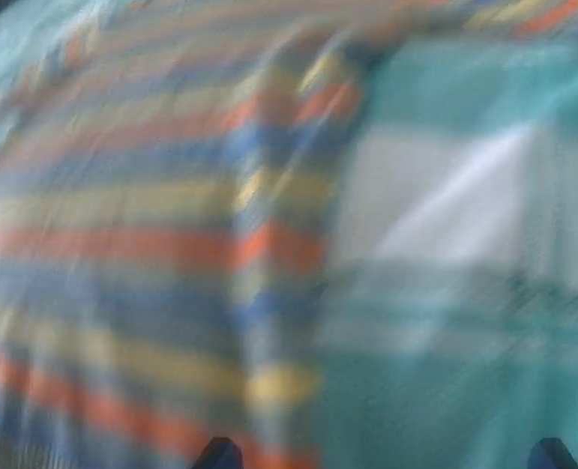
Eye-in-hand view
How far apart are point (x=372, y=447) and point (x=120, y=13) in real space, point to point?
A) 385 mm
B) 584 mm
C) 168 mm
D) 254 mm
B)
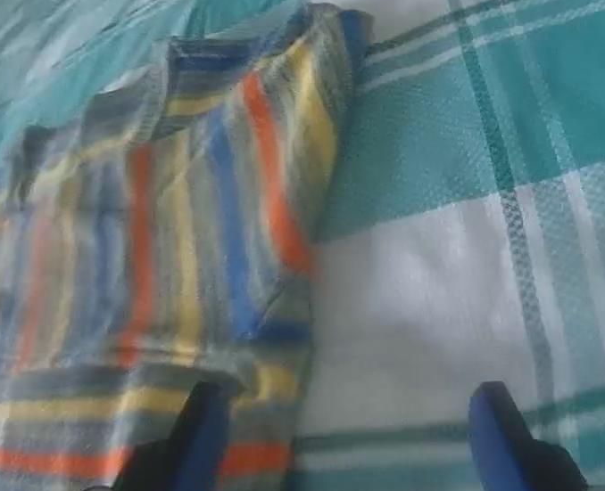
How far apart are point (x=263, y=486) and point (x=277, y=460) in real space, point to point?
9 mm
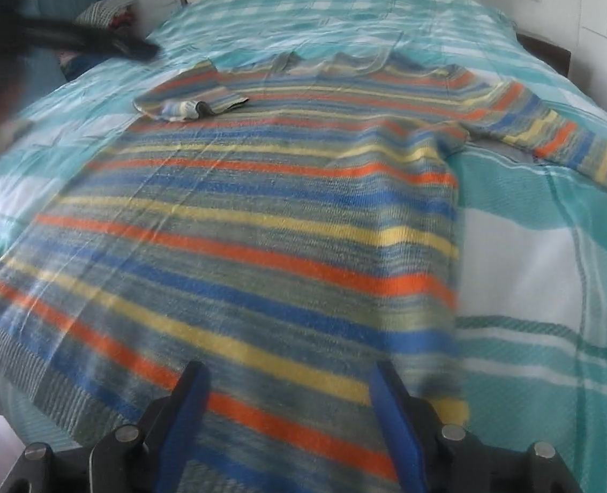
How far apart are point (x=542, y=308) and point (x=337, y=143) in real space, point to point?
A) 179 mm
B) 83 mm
A)
